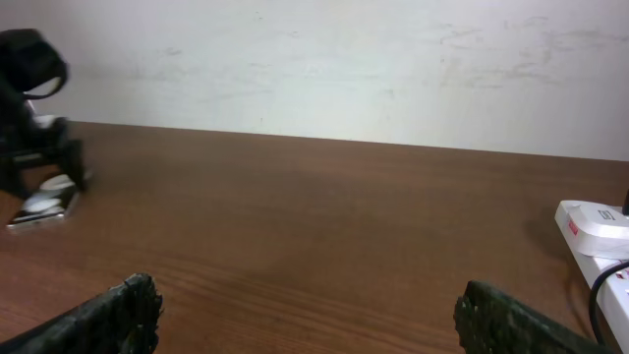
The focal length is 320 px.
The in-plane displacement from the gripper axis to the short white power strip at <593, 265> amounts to 260mm to the right and 125mm down.
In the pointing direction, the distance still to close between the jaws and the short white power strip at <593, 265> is 162mm.
